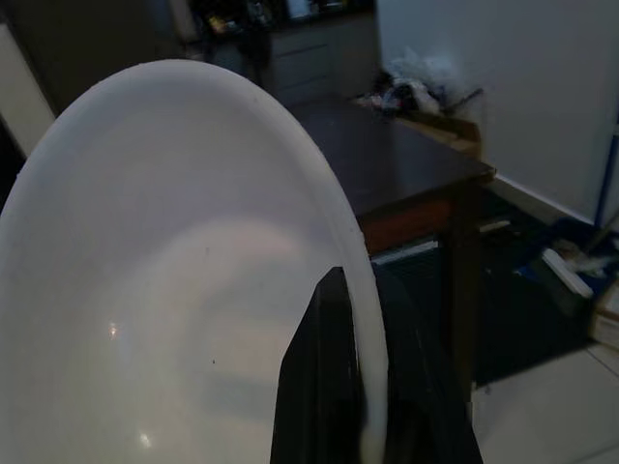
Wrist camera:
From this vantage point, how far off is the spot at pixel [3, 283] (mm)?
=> 119 mm or so.
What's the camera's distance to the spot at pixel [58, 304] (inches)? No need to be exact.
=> Approximately 5 in.
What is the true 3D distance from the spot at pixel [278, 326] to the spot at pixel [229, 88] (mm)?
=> It comes to 71 mm.
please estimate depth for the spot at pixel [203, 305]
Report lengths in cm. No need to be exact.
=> Close to 13 cm.
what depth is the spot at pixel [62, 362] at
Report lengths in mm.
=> 131 mm.
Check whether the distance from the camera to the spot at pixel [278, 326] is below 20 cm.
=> yes
